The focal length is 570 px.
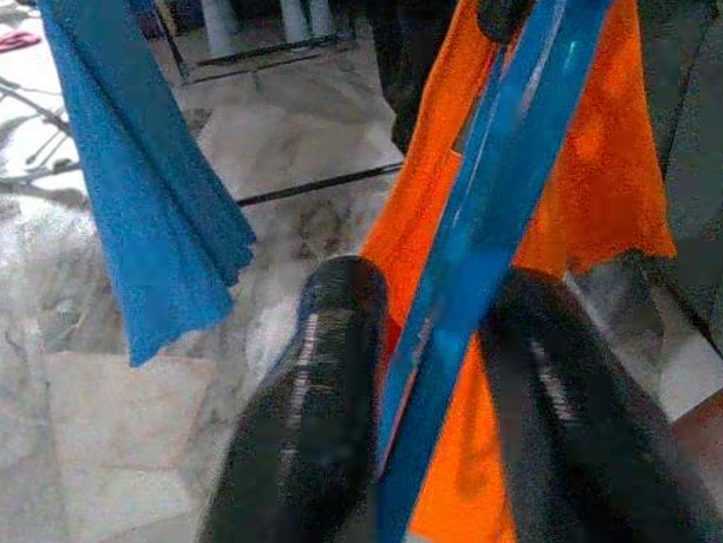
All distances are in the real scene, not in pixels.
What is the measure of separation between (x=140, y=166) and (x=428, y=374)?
69.3cm

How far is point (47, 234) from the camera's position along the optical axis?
52.72 inches

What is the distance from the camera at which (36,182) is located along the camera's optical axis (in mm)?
1495

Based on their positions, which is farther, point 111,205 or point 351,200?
point 351,200

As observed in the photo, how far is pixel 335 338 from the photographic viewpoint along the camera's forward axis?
0.071 m

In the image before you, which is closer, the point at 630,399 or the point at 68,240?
the point at 630,399

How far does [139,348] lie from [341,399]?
0.842 meters

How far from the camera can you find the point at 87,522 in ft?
2.794

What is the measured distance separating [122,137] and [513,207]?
68.8 cm

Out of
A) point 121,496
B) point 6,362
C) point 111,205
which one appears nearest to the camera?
point 111,205

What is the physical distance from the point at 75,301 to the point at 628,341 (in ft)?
3.484

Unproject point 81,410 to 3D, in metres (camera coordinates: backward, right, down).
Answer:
(-0.984, -0.472, 0.235)

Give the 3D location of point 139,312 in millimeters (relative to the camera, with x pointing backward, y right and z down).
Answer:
(-805, -308, 57)

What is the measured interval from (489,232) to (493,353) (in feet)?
0.059

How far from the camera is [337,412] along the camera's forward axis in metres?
0.061

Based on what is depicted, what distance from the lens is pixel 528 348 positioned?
2.79 inches

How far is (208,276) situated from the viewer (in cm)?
83.8

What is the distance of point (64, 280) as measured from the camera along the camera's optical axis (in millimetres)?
1222

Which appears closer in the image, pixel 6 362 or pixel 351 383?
pixel 351 383

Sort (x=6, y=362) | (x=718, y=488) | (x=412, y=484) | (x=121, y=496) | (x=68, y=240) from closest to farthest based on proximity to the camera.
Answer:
(x=412, y=484) → (x=718, y=488) → (x=121, y=496) → (x=6, y=362) → (x=68, y=240)

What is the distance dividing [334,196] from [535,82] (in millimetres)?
1248

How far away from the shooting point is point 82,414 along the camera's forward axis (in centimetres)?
97.9

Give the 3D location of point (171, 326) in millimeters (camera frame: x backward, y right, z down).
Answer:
(-851, -279, 80)
